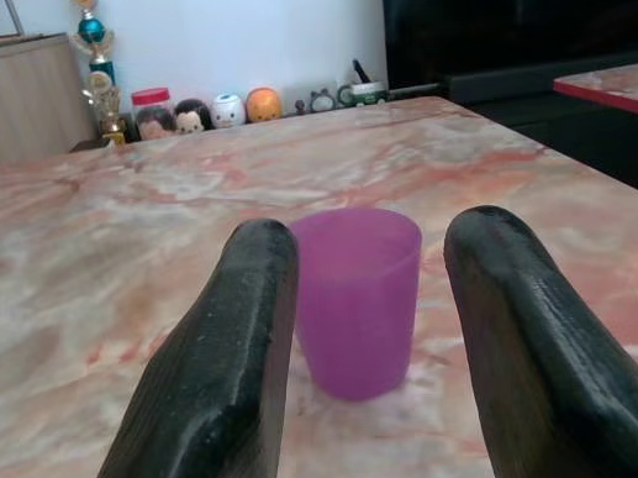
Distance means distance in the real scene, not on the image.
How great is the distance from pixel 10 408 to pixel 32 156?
2.937 feet

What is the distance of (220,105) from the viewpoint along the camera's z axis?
1.401 meters

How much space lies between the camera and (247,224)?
0.102m

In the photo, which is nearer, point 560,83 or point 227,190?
point 227,190

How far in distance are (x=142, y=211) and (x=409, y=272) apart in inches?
15.71

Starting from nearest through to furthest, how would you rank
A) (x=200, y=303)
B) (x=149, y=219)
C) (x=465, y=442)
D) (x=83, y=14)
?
(x=200, y=303)
(x=465, y=442)
(x=149, y=219)
(x=83, y=14)

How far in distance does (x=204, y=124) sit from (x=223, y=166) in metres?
0.818

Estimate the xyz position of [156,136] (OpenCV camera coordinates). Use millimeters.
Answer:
(-435, -272, 1343)

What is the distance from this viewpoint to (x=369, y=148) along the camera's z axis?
0.646 meters

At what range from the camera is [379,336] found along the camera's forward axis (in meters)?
0.236

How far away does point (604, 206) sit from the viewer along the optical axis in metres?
0.413

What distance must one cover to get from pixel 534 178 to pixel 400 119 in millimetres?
311

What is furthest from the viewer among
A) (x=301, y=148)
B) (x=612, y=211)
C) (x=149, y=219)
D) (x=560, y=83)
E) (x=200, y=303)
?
(x=560, y=83)

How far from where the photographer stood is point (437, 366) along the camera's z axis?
27.3 centimetres

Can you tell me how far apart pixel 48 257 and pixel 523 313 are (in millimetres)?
491

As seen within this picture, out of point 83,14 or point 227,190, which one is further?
point 83,14

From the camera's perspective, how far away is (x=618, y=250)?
1.150 feet

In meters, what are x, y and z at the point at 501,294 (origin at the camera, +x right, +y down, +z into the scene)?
(0.028, 0.009, 0.076)

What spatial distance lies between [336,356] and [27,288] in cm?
30.6

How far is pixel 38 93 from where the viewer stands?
1.123 meters

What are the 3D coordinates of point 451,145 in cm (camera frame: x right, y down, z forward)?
(16.3, -11.6, 61.4)

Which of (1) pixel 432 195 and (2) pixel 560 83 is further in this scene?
(2) pixel 560 83

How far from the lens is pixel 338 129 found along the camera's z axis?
2.467 ft
